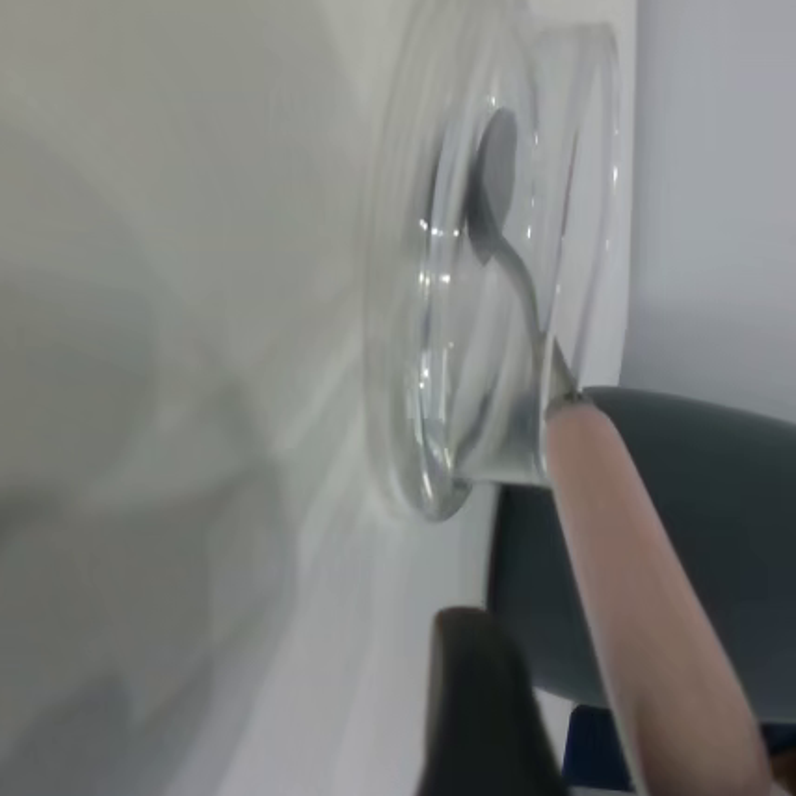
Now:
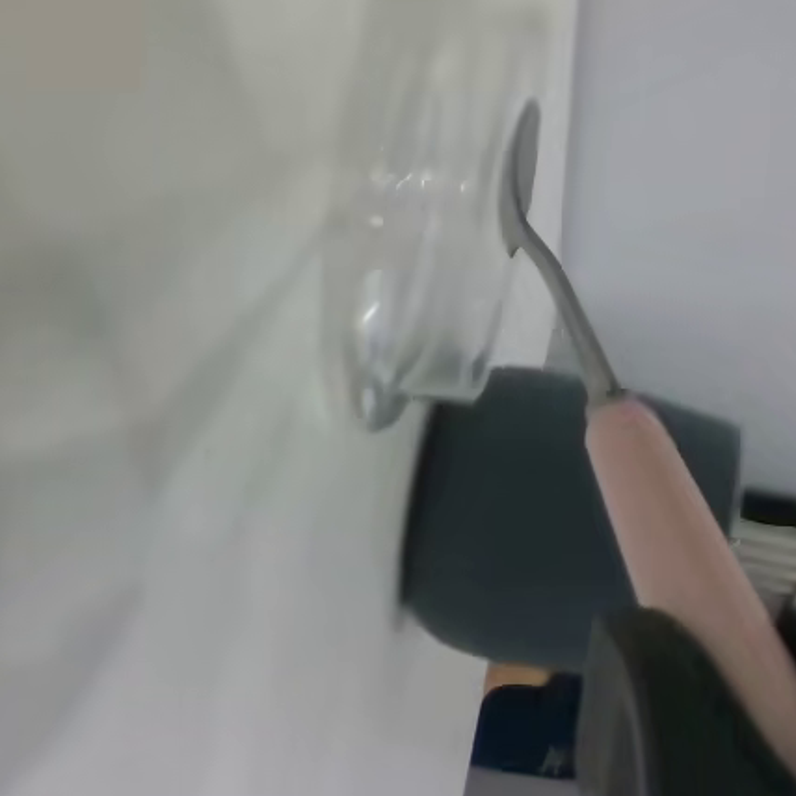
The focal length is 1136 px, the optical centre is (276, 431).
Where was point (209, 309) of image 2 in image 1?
[268, 364]
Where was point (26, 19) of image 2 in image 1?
[34, 50]
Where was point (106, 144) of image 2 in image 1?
[141, 190]
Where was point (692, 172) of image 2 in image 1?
[770, 165]
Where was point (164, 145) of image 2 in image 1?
[209, 186]
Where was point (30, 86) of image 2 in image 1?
[43, 130]
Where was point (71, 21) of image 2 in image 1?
[91, 49]
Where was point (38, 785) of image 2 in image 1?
out of view
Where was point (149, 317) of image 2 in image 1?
[200, 382]
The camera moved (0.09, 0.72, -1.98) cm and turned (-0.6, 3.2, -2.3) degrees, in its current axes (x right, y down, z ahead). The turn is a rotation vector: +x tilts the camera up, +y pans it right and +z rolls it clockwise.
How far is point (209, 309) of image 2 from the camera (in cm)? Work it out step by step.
Same point in image 1: (268, 364)
Lens distortion: small
Corrected for the turn = (268, 364) rotated by (0.6, -3.2, 2.3) degrees = (207, 350)
Disparity in y = 350 - 309 = 41 px
Pixels from centre = 350 - 431 = -81 px
Depth = (focal length * move down - pixels from centre * move ahead) / disparity = (1136 * 0.72 - (-81) * (-1.98)) / 41 = (817.92 - 160.38) / 41 = 657.54 / 41 = 16.0 cm
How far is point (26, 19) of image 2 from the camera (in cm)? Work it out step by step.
Same point in image 1: (34, 50)
Lens distortion: small
Corrected for the turn = (34, 50) rotated by (0.6, -3.2, 2.3) degrees = (-18, 21)
Disparity in x = -18 - 26 = -44 px
Pixels from centre = -18 - 276 = -294 px
Depth = (focal length * move right - pixels from centre * move ahead) / disparity = (1136 * 0.09 - (-294) * (-1.98)) / (-44) = (102.24 - 582.12) / (-44) = -479.88 / (-44) = 10.9 cm
